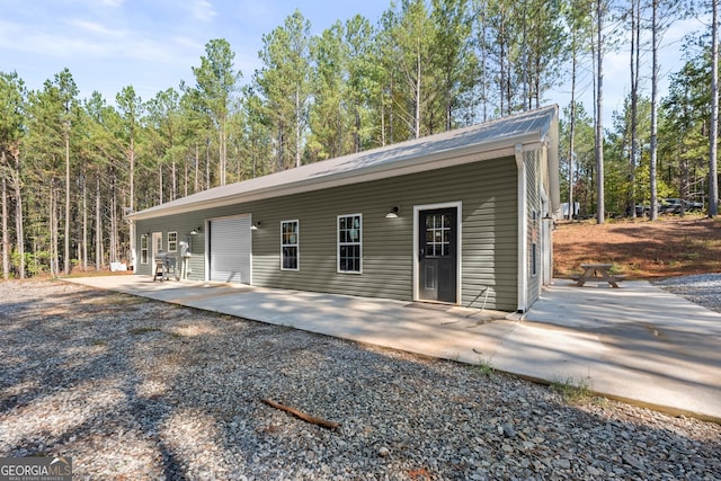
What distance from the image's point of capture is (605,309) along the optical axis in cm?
533

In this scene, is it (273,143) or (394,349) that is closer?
(394,349)

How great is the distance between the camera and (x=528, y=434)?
6.04 feet

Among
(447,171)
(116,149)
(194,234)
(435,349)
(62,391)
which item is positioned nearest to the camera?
(62,391)

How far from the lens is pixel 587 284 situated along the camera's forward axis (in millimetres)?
9305

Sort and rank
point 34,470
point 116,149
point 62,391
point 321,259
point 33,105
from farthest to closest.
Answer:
point 116,149, point 33,105, point 321,259, point 62,391, point 34,470

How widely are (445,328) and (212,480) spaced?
10.6 feet

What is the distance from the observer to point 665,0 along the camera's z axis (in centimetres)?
1439

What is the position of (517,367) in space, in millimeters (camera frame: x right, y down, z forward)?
(1403, 1136, 2770)

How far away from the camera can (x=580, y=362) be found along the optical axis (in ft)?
9.59

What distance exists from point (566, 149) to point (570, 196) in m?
13.4

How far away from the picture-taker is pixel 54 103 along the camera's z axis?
16078mm

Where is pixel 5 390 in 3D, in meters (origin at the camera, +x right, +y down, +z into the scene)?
(-2.79, 1.18, 2.43)

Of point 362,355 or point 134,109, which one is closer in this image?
point 362,355

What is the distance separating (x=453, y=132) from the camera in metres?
7.79

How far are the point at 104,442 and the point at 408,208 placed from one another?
16.9ft

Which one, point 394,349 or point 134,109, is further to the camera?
point 134,109

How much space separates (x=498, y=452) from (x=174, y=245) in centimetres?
1275

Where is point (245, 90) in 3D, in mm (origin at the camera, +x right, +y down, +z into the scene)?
(-7032, -9124, 18891)

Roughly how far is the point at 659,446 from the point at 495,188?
3912mm

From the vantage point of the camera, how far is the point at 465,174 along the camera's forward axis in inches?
209

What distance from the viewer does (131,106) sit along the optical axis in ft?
60.8

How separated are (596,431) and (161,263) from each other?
1254 centimetres
